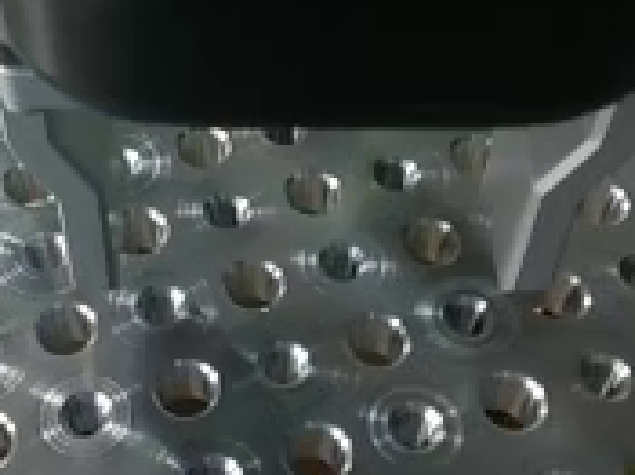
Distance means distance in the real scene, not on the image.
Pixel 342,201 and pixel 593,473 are 5.5 cm apart.
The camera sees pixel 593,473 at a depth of 15.0 cm.
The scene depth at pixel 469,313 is 16.5 cm.
